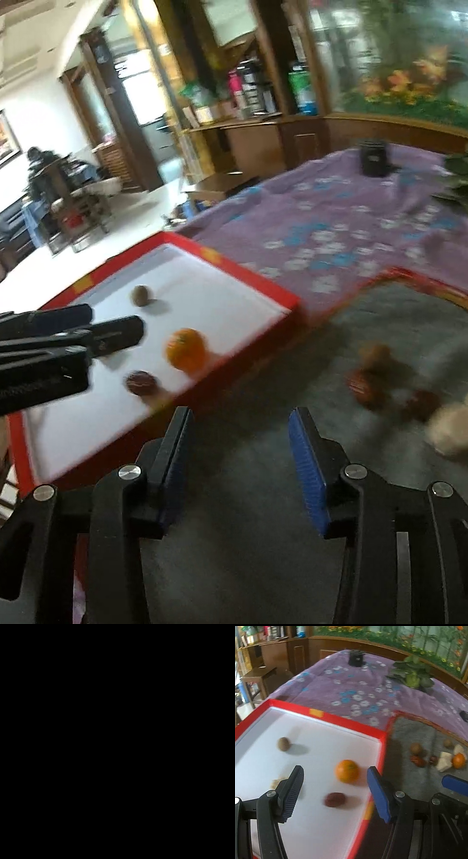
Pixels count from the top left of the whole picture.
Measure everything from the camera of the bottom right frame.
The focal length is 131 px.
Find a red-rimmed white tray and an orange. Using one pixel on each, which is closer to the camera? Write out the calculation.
Red-rimmed white tray: at (351, 724), depth ≈ 23.3 cm
Orange: at (347, 771), depth ≈ 16.3 cm
Depths: 16.3 < 23.3
Closer: orange
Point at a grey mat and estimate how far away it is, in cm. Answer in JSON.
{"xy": [406, 730], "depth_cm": 24.9}
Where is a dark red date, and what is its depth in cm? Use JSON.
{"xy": [334, 799], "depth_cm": 14.7}
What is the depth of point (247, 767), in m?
0.178
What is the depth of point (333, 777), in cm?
18.2
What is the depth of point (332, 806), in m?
0.148
